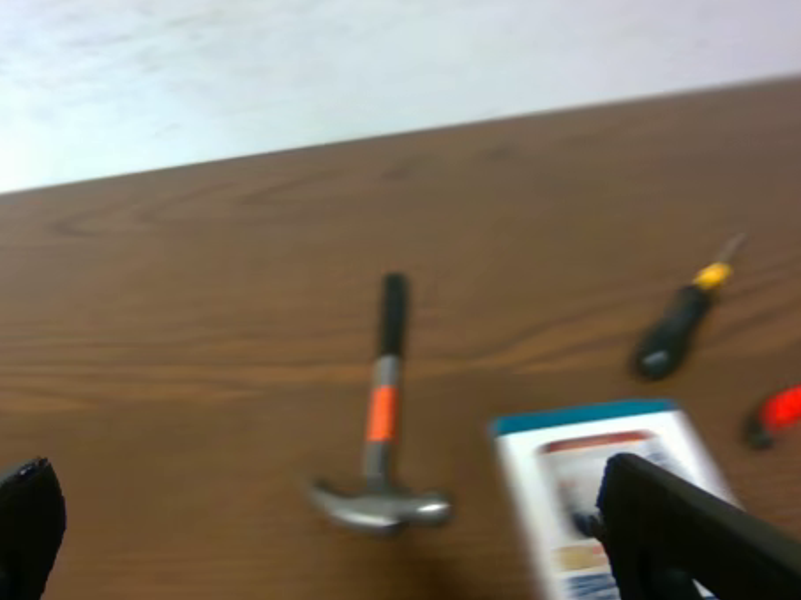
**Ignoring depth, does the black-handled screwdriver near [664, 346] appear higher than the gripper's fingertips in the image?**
Yes.

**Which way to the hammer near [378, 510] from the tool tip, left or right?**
Right.

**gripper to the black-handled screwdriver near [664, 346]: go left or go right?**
Right.

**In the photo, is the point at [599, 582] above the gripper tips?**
No.

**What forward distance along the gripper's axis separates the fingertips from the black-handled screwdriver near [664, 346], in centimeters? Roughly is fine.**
Approx. 18 cm.

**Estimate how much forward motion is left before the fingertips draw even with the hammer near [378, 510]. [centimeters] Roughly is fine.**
Approx. 12 cm.

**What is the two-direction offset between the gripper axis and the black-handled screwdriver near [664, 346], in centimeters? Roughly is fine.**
17 cm right, 7 cm down.

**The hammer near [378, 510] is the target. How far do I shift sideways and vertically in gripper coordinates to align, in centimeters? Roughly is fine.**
3 cm right, 12 cm down.

